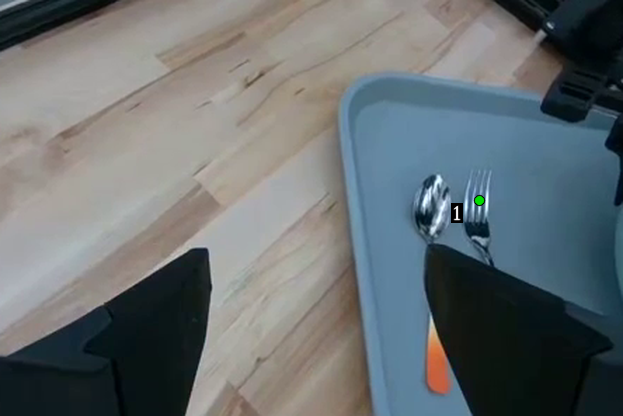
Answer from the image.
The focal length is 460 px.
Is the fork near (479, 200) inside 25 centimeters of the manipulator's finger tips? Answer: no
